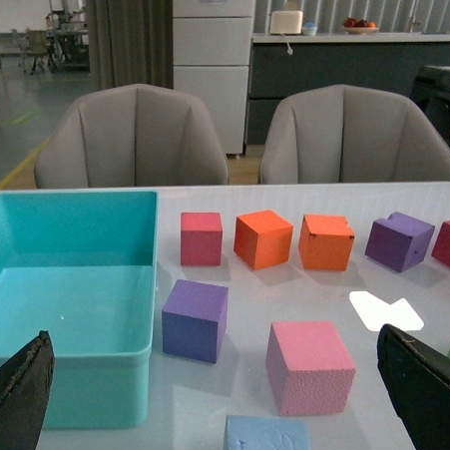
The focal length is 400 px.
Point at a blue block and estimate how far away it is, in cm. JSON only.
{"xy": [269, 448], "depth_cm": 27.6}
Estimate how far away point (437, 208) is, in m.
0.768
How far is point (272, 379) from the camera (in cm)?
38.7
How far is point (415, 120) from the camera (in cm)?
100.6
